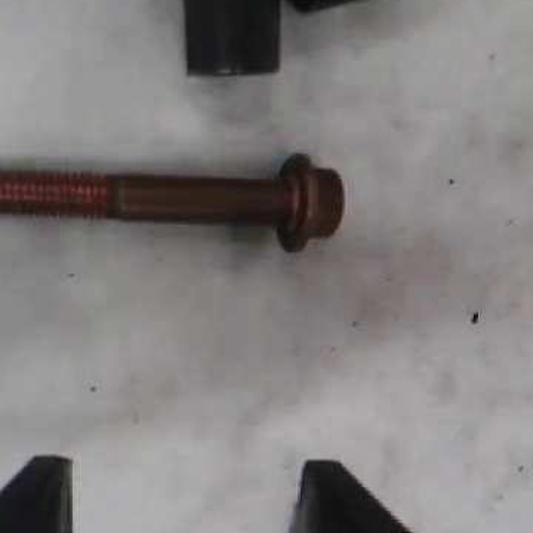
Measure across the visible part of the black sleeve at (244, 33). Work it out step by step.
Physical span: about 1.7 cm
Opposite edges: (185, 33), (279, 33)
Span in pixels = 279 - 185 = 94 px
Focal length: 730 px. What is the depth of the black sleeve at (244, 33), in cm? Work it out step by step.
Depth = focal length * physical span / span in pixels = 730 * 1.7 / 94 = 13.2 cm
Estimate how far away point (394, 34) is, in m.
0.152
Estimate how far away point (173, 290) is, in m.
0.160
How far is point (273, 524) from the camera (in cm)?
18.8
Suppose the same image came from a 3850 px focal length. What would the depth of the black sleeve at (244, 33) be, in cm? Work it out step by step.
Depth = focal length * physical span / span in pixels = 3850 * 1.7 / 94 = 69.6 cm
